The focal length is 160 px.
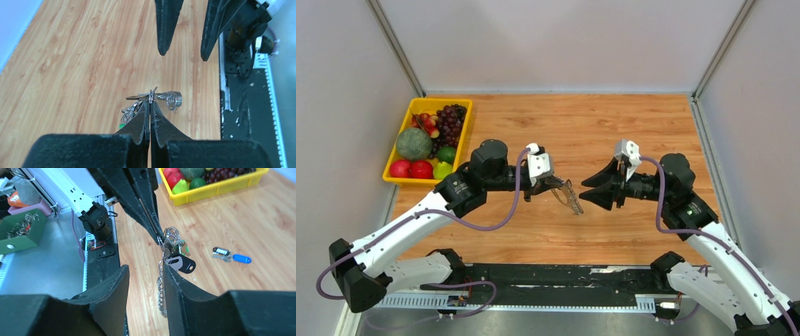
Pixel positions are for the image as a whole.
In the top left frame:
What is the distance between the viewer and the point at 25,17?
2.128ft

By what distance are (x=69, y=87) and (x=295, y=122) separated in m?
0.599

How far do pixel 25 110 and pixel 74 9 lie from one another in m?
0.415

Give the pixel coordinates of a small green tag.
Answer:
(121,125)

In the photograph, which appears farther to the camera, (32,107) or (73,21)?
(73,21)

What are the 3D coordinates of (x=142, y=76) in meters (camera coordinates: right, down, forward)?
(-0.016, -0.021, 0.475)

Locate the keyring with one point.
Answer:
(172, 98)

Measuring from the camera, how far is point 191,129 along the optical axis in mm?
393

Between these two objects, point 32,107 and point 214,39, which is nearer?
point 214,39

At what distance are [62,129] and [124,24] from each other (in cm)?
38.8

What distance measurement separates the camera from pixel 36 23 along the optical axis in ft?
2.103

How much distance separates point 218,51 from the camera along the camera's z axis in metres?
0.479

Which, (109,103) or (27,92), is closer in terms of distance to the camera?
(109,103)

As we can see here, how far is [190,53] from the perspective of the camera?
0.487m

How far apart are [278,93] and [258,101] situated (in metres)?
0.057

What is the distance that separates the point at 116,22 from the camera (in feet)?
1.919

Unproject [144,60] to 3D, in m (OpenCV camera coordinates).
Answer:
(-0.011, -0.073, 0.498)

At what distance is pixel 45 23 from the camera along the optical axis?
634 millimetres

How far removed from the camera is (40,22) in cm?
64.1
